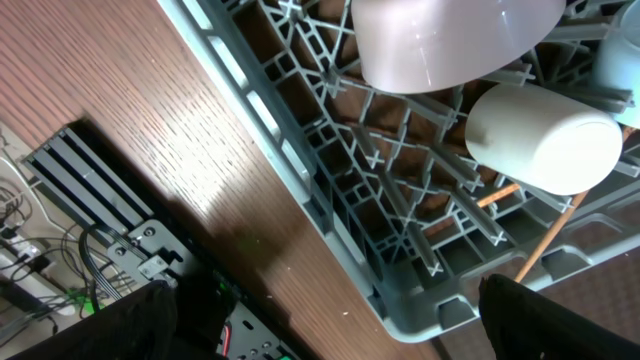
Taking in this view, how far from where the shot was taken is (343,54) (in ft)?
0.877

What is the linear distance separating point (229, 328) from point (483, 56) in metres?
0.346

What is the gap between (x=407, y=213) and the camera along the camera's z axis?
0.810 ft

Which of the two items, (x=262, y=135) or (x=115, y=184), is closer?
(x=262, y=135)

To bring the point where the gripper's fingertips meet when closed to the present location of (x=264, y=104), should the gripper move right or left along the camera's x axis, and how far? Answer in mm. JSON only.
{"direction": "left", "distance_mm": 39}

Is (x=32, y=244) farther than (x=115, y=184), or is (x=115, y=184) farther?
(x=32, y=244)

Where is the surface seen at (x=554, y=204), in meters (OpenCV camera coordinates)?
(0.174, 0.018, 0.242)

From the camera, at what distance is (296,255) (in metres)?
0.354

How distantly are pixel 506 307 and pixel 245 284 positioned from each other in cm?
33.1

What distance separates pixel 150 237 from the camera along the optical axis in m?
0.306

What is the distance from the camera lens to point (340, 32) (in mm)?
253

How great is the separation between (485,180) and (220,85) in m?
0.262

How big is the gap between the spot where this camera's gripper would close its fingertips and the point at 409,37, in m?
0.134

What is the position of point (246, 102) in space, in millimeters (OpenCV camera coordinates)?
(-46, -47, 196)

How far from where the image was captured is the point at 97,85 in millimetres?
279

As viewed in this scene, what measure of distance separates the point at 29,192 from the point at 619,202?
0.533 m

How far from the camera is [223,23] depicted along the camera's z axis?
225 millimetres

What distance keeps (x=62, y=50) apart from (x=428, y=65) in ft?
0.965

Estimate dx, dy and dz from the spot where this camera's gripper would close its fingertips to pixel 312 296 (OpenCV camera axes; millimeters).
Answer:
(-11, 100, 281)

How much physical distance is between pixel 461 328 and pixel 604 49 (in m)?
0.328

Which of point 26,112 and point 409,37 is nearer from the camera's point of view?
point 409,37

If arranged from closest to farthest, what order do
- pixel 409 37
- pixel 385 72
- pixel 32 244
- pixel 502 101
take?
pixel 409 37, pixel 385 72, pixel 502 101, pixel 32 244

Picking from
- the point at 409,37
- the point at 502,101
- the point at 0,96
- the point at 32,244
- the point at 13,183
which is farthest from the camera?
the point at 32,244

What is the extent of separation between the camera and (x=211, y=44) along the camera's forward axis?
185 millimetres

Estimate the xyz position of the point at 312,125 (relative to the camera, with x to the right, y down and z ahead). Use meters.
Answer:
(-0.009, -0.048, 0.284)

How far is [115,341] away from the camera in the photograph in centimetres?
7.0

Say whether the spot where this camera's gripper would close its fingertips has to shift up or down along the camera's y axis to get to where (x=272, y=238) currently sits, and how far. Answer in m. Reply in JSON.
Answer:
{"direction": "down", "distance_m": 0.027}
